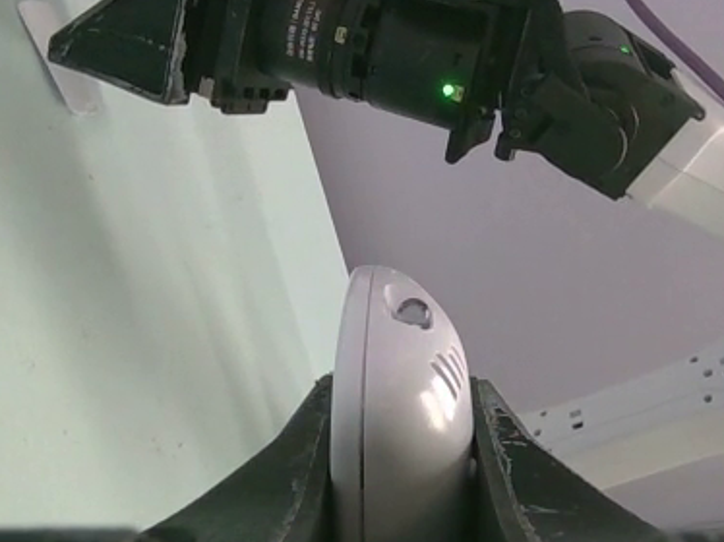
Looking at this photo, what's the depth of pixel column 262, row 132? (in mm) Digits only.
654
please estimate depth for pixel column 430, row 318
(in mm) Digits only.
115
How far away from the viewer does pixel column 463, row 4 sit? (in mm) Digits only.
319
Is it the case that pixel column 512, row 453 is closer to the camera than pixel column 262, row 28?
yes
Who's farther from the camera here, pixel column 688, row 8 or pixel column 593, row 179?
pixel column 688, row 8
